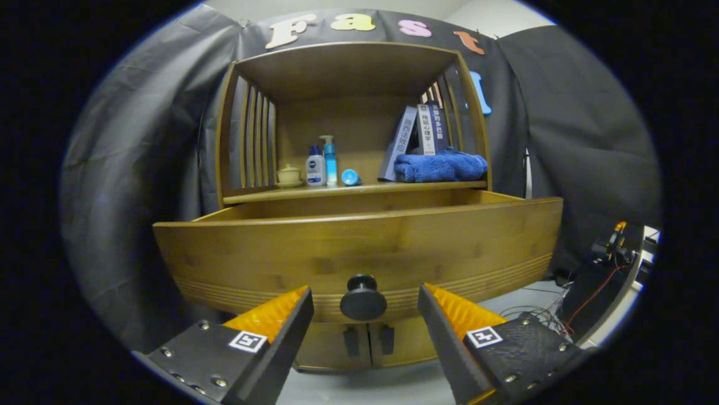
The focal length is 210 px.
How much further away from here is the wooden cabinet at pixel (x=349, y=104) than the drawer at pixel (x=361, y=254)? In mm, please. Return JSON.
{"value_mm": 495}

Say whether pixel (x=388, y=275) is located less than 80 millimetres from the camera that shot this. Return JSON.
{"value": false}

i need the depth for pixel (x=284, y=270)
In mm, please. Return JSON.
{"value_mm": 160}

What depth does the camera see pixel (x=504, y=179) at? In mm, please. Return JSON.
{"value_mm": 838}

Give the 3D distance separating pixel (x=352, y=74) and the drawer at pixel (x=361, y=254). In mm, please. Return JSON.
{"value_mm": 652}

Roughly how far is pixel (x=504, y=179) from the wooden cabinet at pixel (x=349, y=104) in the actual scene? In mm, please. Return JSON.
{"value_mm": 819}

